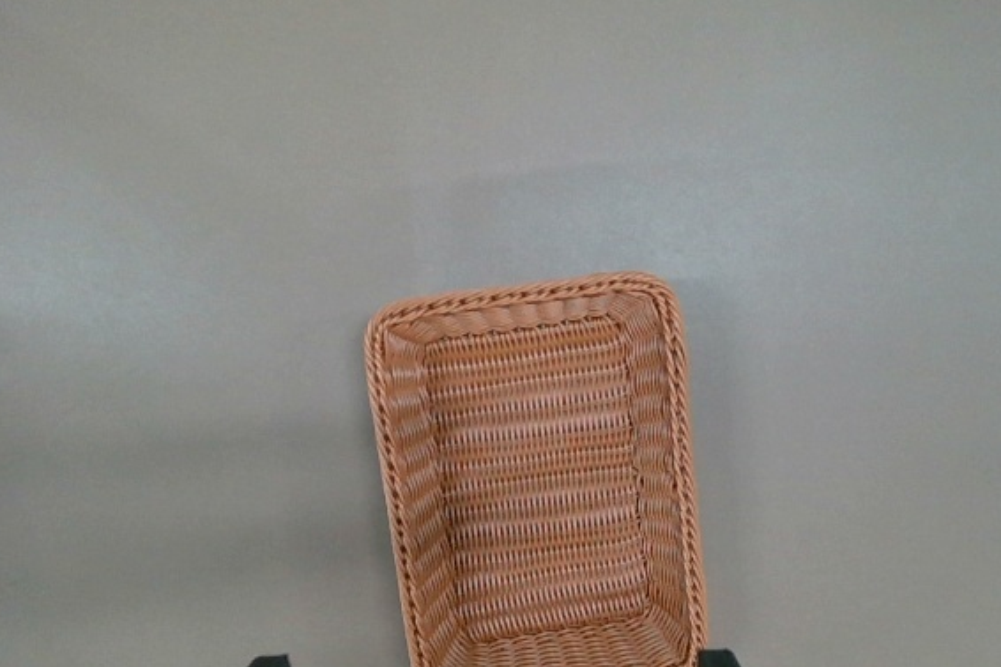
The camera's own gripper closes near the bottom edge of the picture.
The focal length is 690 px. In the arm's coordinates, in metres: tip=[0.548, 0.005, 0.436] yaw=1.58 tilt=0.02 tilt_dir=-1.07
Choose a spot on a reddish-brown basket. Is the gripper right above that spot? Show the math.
Reddish-brown basket: at (531, 402)
Going straight down, the gripper lands at: (533, 422)
Offset right in the image ≈ -0.001 m
Offset up in the image ≈ 0.018 m
Image right, in the arm's axes = (cos(yaw), sin(yaw)) = (cos(1.58), sin(1.58)) = (-0.009, 1.000)
Image up, in the arm's axes = (-sin(yaw), cos(yaw)) = (-1.000, -0.009)
Move = offset right × image right + offset up × image up = -0.001 × (-0.009, 1.000) + 0.018 × (-1.000, -0.009) = (-0.018, -0.001) m
Goal = tip + move = (0.548, 0.005) + (-0.018, -0.001) = (0.530, 0.004) m
Distance to move = √((-0.018)² + (-0.001)²) = 0.018 m
Lined up (within 0.02 m)? 0.018 < 0.02, so yes
